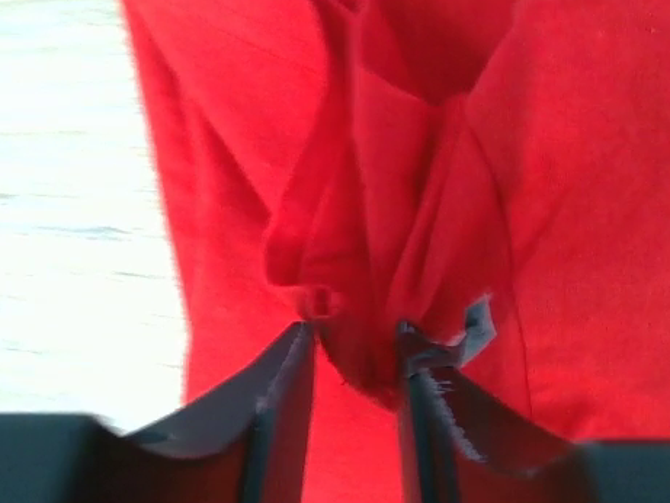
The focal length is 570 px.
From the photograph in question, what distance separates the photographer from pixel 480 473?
0.175 feet

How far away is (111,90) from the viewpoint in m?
0.193

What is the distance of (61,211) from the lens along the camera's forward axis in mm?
213

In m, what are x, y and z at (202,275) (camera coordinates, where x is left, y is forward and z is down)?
(0.041, 0.181, 0.008)

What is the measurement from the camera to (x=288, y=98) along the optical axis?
15.8 centimetres

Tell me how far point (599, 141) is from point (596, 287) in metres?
0.040

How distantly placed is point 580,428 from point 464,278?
60mm

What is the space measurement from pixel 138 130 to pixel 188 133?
27 mm

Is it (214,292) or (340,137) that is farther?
(214,292)

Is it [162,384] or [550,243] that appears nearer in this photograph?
[550,243]

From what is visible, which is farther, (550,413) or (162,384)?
(162,384)

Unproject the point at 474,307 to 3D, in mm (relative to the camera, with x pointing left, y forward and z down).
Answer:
(-39, 157, 16)

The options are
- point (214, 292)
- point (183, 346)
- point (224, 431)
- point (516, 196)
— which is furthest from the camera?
point (183, 346)

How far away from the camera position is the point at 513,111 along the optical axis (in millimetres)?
144

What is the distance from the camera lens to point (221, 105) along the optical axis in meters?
0.164

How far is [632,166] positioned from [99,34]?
0.546ft

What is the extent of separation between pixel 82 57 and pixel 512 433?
182 millimetres

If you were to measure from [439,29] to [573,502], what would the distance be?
137 mm

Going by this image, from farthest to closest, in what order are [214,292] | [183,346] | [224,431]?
1. [183,346]
2. [214,292]
3. [224,431]

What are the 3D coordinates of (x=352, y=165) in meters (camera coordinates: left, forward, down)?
(-0.005, 0.154, -0.023)

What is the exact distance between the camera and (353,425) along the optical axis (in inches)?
7.31

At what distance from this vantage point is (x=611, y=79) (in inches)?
5.42

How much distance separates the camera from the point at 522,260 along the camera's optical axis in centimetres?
15.5
